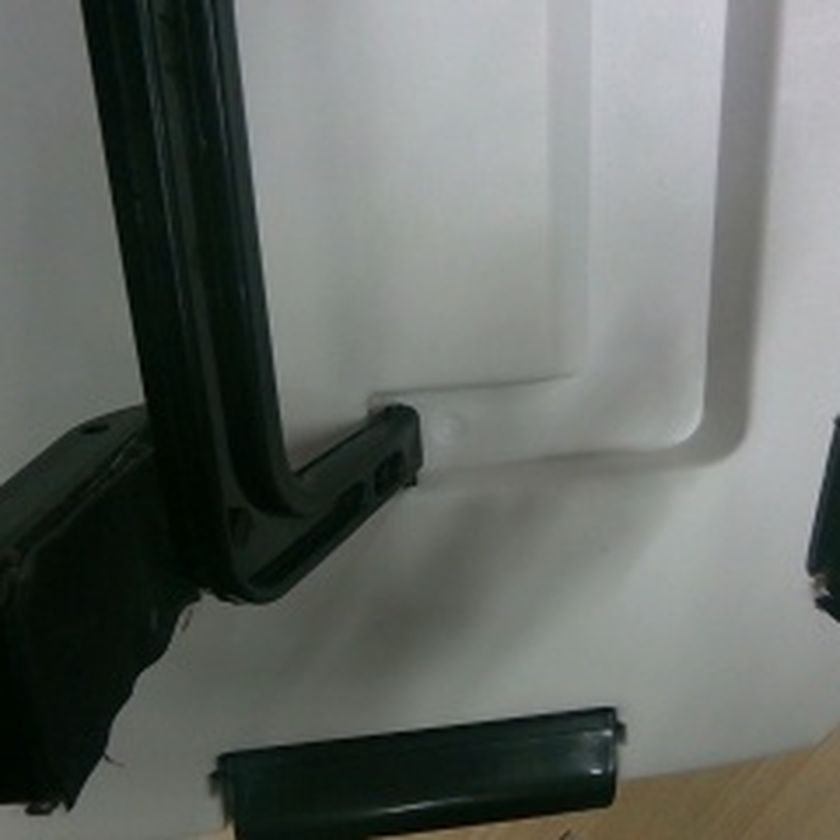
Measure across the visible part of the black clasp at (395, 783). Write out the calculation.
Physical size ≈ 7.1 cm
Endpoints: (221, 804), (618, 757)
Size in the image = sqrt((618 - 221)^2 + (804 - 757)^2) = 400 px
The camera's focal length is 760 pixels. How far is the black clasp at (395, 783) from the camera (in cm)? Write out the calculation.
Distance from the camera = focal length * physical size / size in the image = 760 * 7.1 / 400 = 13.5 cm
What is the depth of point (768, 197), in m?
0.11
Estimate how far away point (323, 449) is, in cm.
11.9
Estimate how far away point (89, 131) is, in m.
0.10
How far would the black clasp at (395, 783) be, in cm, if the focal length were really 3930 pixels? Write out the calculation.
Distance from the camera = focal length * physical size / size in the image = 3930 * 7.1 / 400 = 69.8 cm
